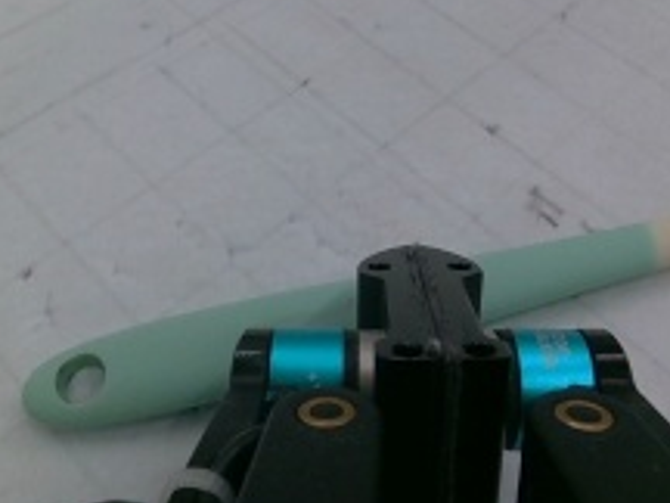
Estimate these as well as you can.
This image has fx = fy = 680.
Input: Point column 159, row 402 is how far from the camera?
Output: 10.6 centimeters.
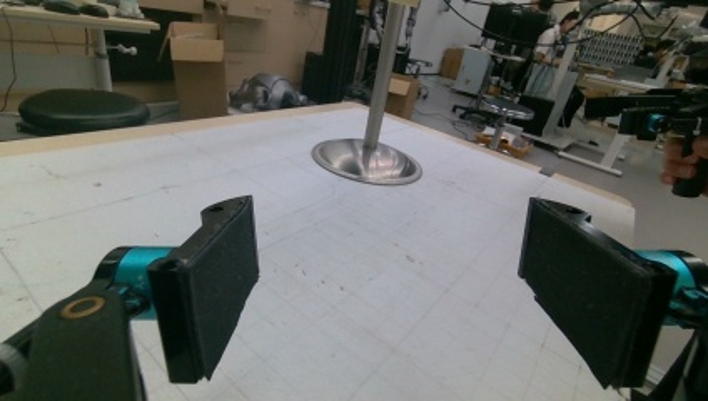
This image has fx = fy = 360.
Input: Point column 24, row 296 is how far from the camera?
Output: 20.7 centimeters.
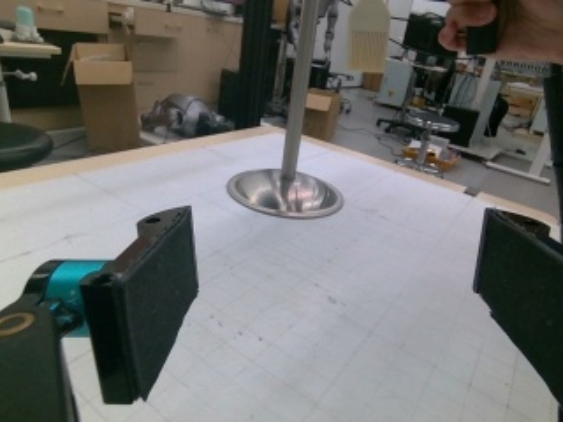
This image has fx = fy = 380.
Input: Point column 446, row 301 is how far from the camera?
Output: 32.5 centimeters.
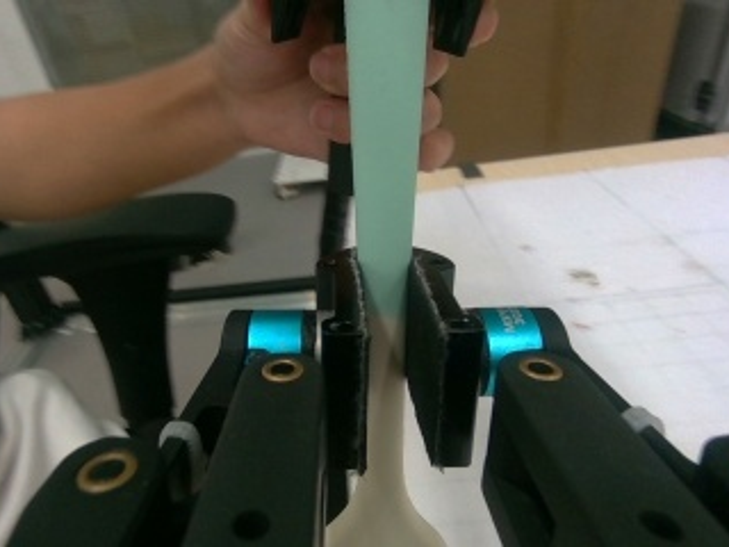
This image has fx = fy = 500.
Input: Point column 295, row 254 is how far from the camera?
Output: 158.2 centimeters.
